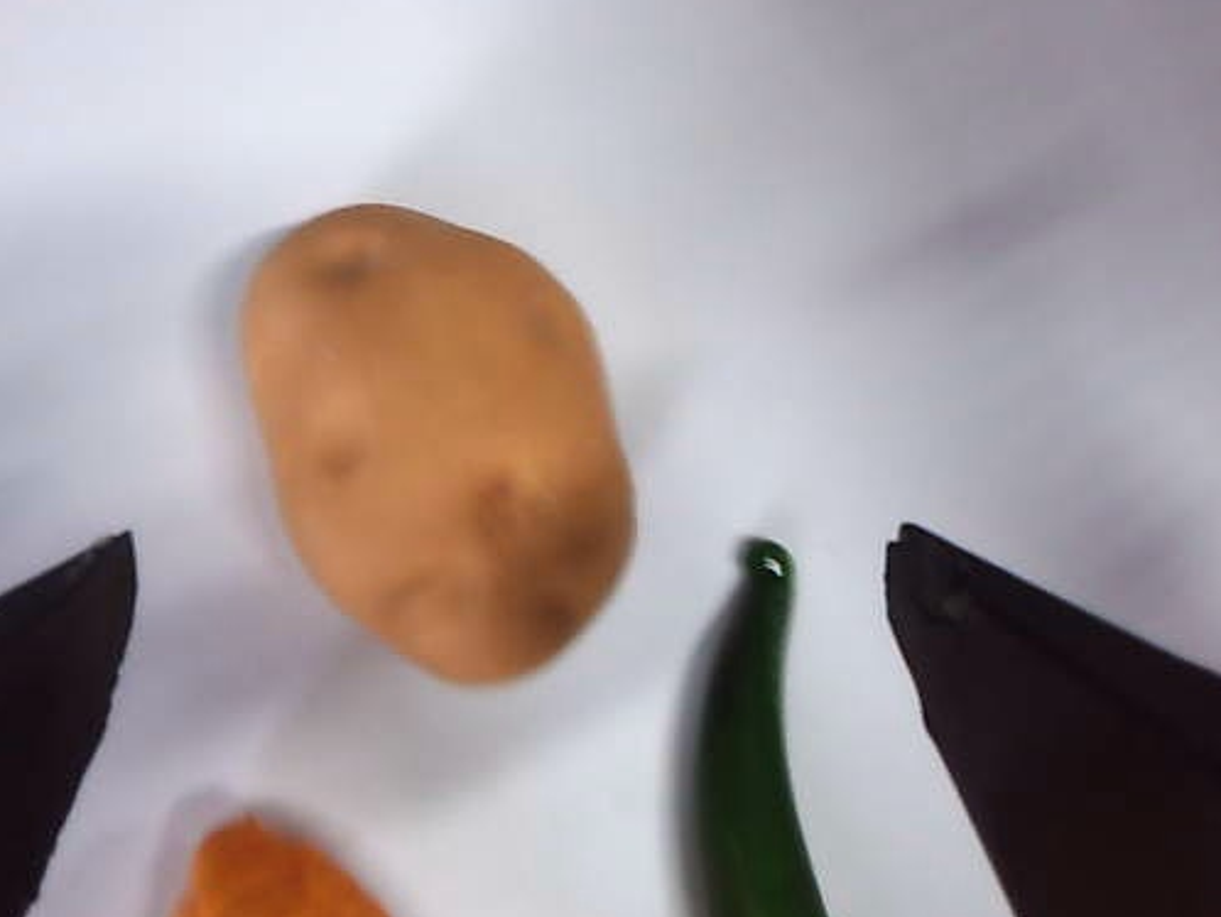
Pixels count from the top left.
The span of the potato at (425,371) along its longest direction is 87mm.
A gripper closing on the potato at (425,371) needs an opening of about 60mm.
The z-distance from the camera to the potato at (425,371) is 186mm.
